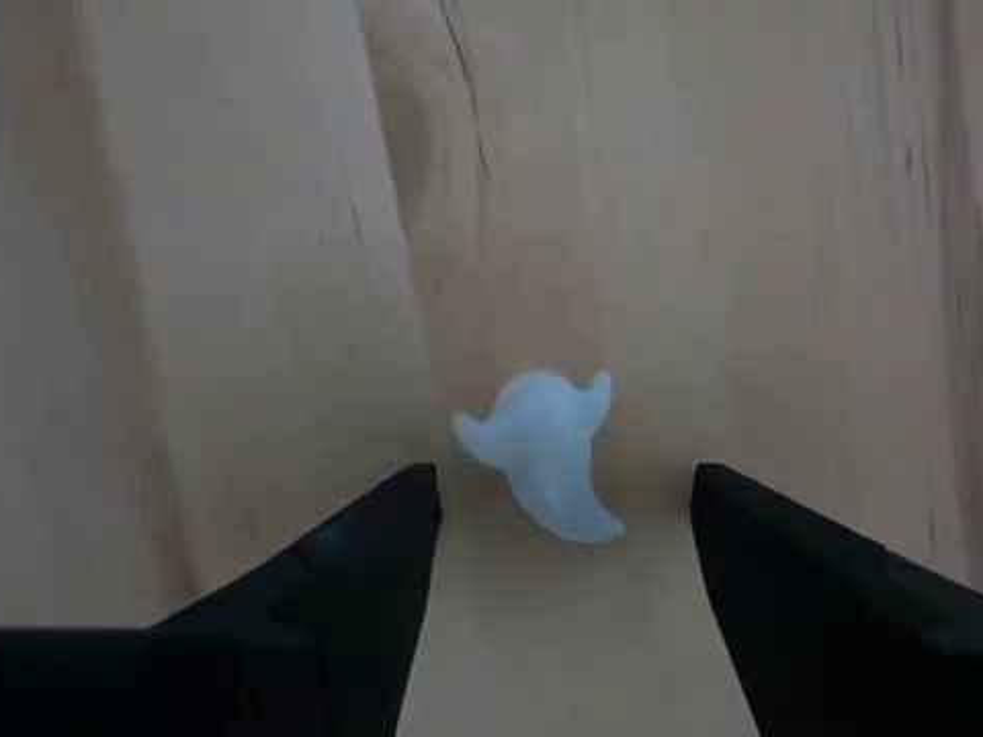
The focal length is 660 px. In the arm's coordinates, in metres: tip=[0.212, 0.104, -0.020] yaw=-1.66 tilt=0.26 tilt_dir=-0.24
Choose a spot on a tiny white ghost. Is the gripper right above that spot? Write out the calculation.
Tiny white ghost: pixel (543, 451)
Where the gripper would land: (567, 482)
Offset right in the image ≈ -0.005 m
Offset up in the image ≈ 0.007 m
Image right, in the arm's axes = (cos(yaw), sin(yaw)) = (cos(-1.66), sin(-1.66)) = (-0.089, -0.996)
Image up, in the arm's axes = (-sin(yaw), cos(yaw)) = (0.996, -0.089)
Move = offset right * image right + offset up * image up = -0.005 * (-0.089, -0.996) + 0.007 * (0.996, -0.089) = (0.007, 0.004) m
Target = tip + move = (0.212, 0.104) + (0.007, 0.004) = (0.219, 0.108) m
Length of the move = sqrt(0.007^2 + 0.004^2) = 0.008 m
Lined up (within 0.02 m)? 0.008 < 0.02, so yes
